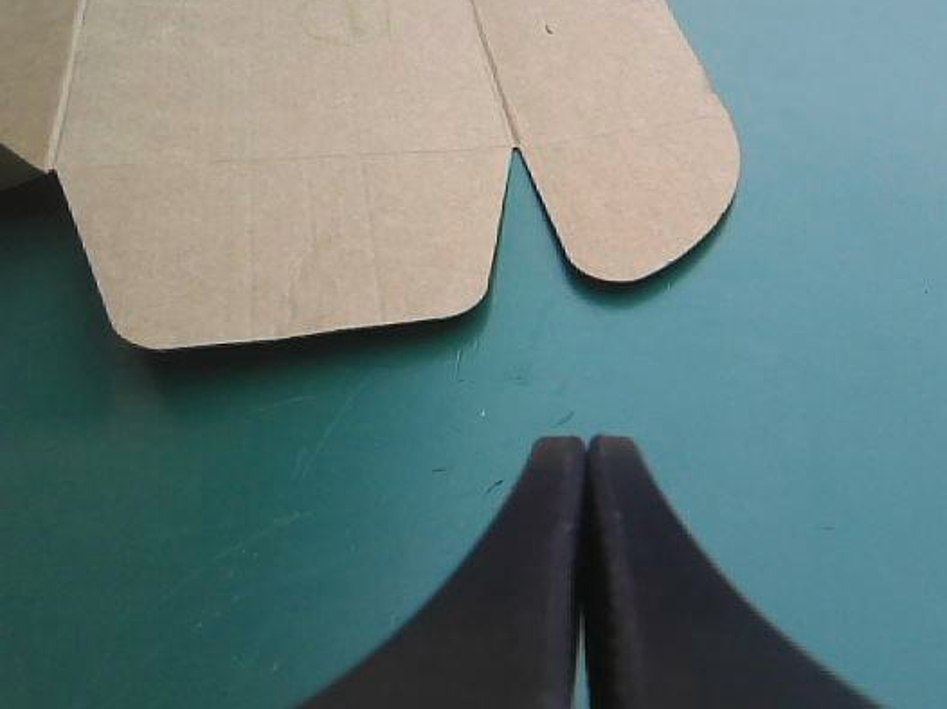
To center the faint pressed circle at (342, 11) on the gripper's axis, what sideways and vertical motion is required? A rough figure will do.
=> left by 119 mm / up by 34 mm
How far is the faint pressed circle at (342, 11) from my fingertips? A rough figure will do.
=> 385 mm
